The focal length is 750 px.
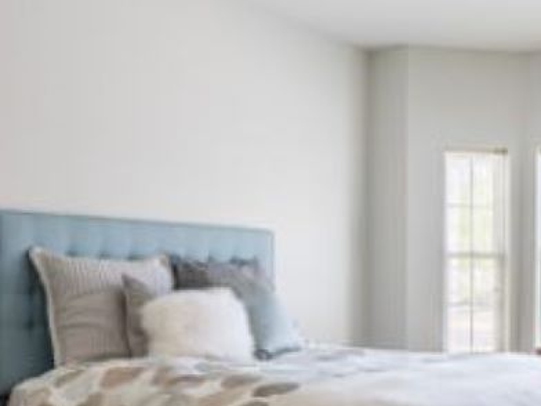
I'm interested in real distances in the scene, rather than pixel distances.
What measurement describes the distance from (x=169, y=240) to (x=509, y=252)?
7.59 feet

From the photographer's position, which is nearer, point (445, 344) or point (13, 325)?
point (13, 325)

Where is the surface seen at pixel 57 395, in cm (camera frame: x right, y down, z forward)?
(-77, 72, 299)

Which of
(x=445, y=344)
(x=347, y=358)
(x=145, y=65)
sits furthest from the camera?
(x=445, y=344)

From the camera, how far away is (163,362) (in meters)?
2.89

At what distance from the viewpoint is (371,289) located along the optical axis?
5.08m

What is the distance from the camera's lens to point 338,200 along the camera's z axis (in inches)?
197

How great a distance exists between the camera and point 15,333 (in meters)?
3.43

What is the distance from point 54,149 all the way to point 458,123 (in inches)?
100

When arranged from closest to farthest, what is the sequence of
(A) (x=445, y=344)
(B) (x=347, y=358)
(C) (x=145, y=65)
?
1. (B) (x=347, y=358)
2. (C) (x=145, y=65)
3. (A) (x=445, y=344)

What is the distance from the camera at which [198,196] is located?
4215 mm

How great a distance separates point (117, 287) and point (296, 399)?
1427 millimetres

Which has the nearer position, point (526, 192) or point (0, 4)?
point (0, 4)

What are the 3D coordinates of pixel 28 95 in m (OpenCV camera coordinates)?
(-1.01, -0.45, 3.64)

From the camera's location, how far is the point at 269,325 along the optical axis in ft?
12.0

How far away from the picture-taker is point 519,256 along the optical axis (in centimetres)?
490

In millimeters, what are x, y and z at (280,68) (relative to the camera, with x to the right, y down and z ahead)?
(90, -802, 4711)

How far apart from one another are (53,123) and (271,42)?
1489 millimetres

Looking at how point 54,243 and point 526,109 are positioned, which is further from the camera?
point 526,109

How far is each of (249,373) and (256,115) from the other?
2.21m

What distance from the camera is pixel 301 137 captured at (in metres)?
4.80

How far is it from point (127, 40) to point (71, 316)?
141cm

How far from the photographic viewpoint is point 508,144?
4971mm
